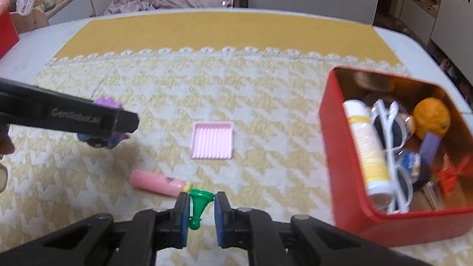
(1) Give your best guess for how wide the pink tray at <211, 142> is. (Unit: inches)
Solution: Approximately 1.7 inches
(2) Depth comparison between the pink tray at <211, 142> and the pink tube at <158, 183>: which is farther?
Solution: The pink tray
